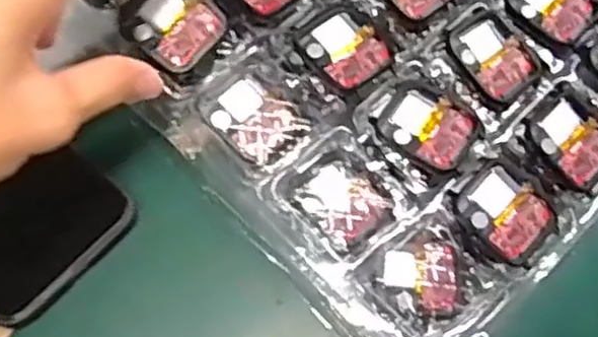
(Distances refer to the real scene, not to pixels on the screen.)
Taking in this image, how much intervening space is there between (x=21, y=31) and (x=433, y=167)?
0.175 meters

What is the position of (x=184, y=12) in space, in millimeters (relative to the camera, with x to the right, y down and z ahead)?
(-52, -72, 340)

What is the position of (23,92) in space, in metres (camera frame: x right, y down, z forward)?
(-0.091, -0.025, 0.251)

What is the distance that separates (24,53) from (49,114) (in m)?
0.022

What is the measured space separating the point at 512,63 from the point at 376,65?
6.9 centimetres

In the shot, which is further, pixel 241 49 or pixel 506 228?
pixel 241 49

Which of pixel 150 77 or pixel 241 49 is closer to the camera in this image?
pixel 150 77

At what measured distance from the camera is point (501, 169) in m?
0.323

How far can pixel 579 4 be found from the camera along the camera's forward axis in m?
0.354

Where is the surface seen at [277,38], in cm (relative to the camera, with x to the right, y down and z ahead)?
(-1.0, -6.3, 35.0)

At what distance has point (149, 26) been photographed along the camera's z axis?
0.339 m

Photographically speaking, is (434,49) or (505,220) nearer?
(505,220)

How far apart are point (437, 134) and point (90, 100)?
15.0cm

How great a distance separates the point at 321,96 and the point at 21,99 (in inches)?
5.49

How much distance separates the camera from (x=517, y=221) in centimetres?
31.7

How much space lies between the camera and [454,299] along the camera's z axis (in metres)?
0.319

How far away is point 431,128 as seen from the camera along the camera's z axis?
1.080 feet

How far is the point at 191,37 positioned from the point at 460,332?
0.590 ft

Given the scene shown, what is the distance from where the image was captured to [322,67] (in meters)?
0.337

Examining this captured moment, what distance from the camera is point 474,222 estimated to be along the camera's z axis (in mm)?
314

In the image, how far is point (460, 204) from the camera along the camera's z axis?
319 mm
